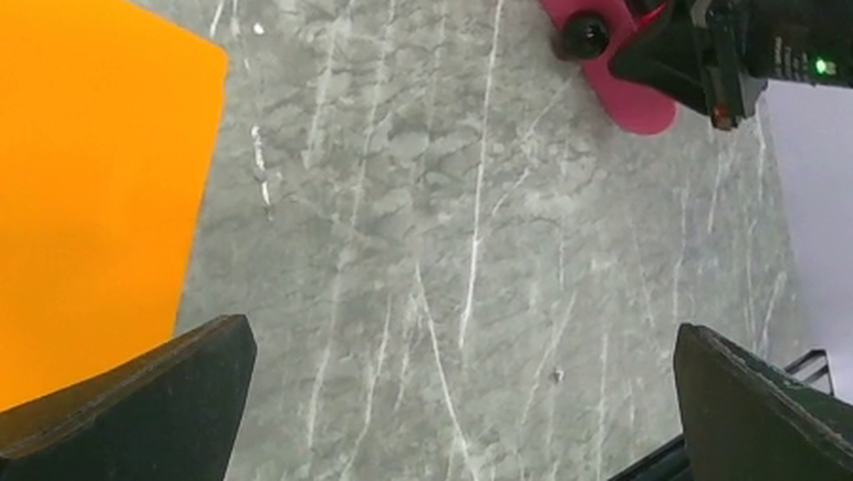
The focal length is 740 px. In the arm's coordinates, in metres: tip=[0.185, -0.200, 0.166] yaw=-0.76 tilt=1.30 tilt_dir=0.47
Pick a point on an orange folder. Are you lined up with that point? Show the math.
Orange folder: pixel (53, 112)
Where the gripper would land if lowered vertically: (122, 376)
Offset right in the image ~ -0.035 m
Offset up in the image ~ 0.083 m
Image right, in the arm's axes = (cos(yaw), sin(yaw)) = (cos(-0.76), sin(-0.76)) = (0.725, -0.689)
Image up, in the arm's axes = (-sin(yaw), cos(yaw)) = (0.689, 0.725)
Move = offset right * image right + offset up * image up = -0.035 * (0.725, -0.689) + 0.083 * (0.689, 0.725) = (0.032, 0.084) m
Goal = tip + move = (0.185, -0.200) + (0.032, 0.084) = (0.217, -0.116) m
Distance to move = sqrt(0.032**2 + 0.084**2) = 0.090 m
Lined up (within 0.02 m)? 0.090 >= 0.02, so no
